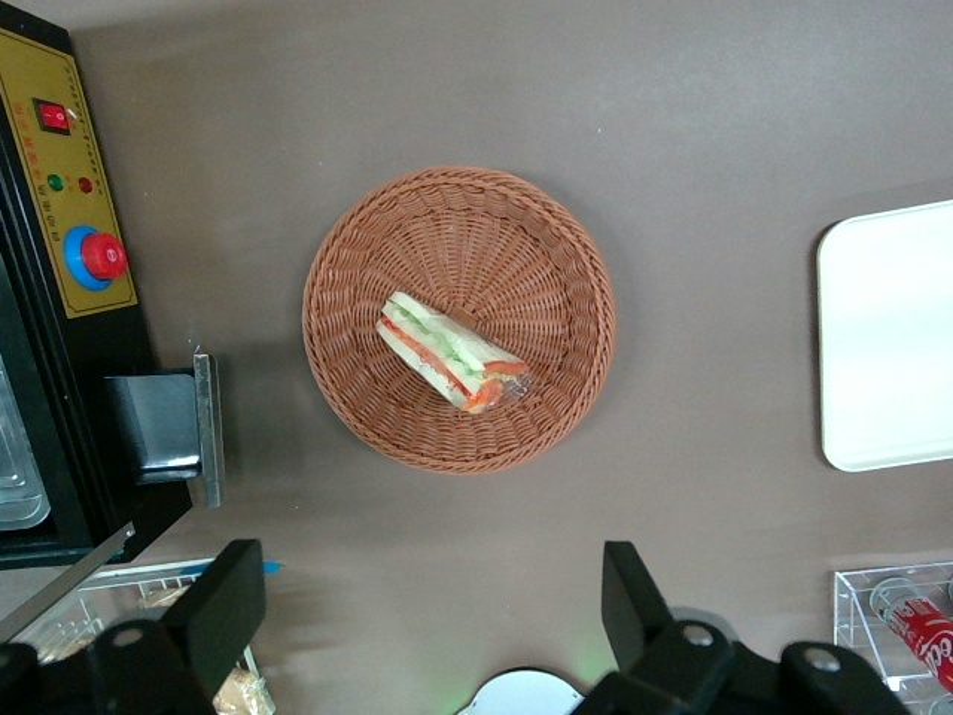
What's the sideways direction that gets the gripper in line with the basket near 359,298?
Answer:
Left.
the spot where the sandwich near 450,356 is: what camera-relative move (left/right, up/down, forward/back) gets the basket near 359,298 there? Report lengths in centimeters.
Answer:
9.5 cm right / 5.9 cm down / 7.9 cm back.
